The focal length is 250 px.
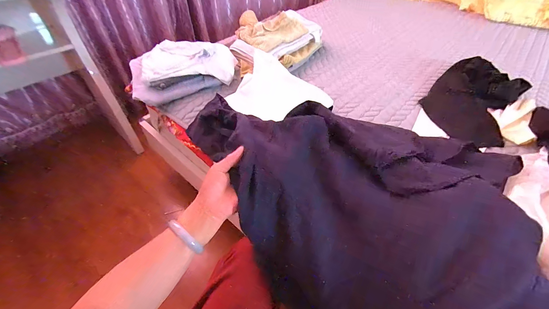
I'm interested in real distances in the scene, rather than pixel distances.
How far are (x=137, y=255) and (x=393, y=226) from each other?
420 mm

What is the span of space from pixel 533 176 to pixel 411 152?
0.242 meters

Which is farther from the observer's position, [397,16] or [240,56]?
[397,16]

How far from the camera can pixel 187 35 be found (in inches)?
61.75

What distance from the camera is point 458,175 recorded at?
437mm

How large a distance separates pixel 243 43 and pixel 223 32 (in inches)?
42.15

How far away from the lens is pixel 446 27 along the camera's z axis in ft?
3.874

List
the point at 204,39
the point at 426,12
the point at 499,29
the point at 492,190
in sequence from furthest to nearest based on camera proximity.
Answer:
the point at 204,39, the point at 426,12, the point at 499,29, the point at 492,190

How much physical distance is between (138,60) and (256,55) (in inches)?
16.70

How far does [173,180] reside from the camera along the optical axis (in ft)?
3.028

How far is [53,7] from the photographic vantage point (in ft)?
2.789

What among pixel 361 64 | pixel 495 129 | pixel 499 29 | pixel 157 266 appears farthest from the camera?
pixel 499 29

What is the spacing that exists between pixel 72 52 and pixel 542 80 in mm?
1785

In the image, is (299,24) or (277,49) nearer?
(277,49)

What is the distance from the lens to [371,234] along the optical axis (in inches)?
17.58

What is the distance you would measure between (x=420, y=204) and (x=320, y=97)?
37.1 cm

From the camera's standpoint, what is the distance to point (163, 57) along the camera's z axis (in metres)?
0.782

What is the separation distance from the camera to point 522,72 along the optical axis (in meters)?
0.882

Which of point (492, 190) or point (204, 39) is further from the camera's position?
point (204, 39)

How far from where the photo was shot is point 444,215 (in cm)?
40.0

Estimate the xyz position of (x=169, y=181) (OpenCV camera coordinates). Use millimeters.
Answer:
(-389, 99, 919)

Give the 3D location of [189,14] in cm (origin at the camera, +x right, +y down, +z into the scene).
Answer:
(-51.5, -84.8, 150.1)

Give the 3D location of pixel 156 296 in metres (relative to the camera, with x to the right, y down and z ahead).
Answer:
(-0.166, 0.198, 0.346)
